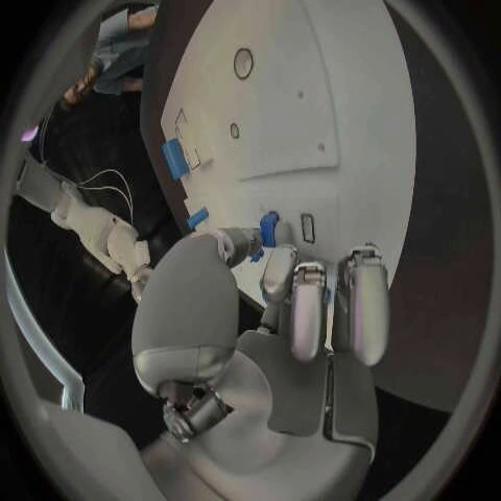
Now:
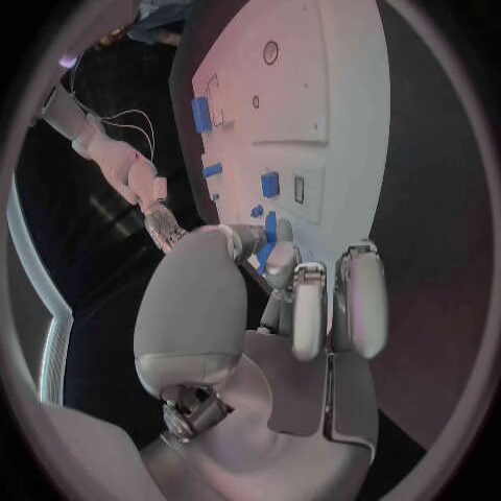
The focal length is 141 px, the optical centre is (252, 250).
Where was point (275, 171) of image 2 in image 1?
[273, 211]
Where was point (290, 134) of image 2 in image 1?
[288, 162]
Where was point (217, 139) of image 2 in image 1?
[198, 182]
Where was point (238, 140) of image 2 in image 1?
[221, 179]
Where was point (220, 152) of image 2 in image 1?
[204, 196]
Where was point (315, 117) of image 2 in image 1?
[320, 135]
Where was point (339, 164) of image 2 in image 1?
[357, 189]
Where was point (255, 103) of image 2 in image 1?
[233, 133]
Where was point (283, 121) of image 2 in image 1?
[275, 148]
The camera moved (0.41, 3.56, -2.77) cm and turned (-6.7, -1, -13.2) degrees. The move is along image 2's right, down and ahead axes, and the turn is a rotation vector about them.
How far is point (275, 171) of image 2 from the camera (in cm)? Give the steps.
In image 1: (273, 211)
Lens distortion: too large to triangulate
Depth by eye ≈ 16.2 cm
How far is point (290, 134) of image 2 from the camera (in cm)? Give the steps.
In image 1: (288, 162)
Lens distortion: too large to triangulate
Depth by eye ≈ 12.0 cm
